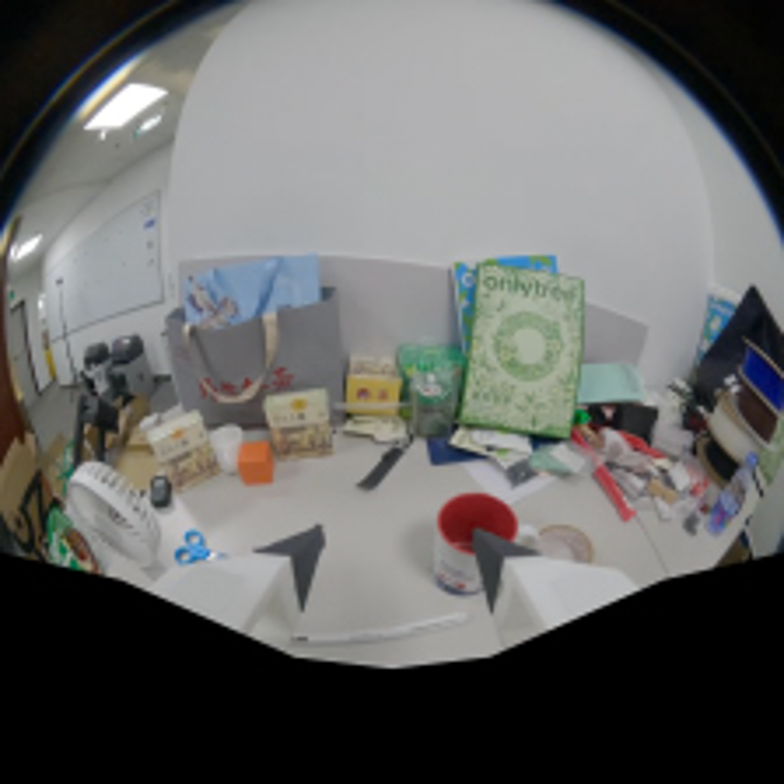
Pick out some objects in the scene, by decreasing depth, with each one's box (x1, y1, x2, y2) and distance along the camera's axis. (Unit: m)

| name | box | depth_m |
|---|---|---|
| green plastic pouch | [399, 343, 466, 402] | 0.559 |
| yellow box | [346, 357, 402, 416] | 0.532 |
| green onlytree box | [458, 266, 584, 438] | 0.483 |
| black knife | [357, 438, 413, 490] | 0.460 |
| beige small box | [266, 388, 332, 462] | 0.456 |
| gray tote bag | [164, 287, 346, 427] | 0.447 |
| orange cube | [238, 441, 273, 486] | 0.417 |
| beige small box | [147, 413, 220, 494] | 0.374 |
| blue scissors | [175, 528, 224, 564] | 0.295 |
| red and white mug | [434, 494, 539, 595] | 0.253 |

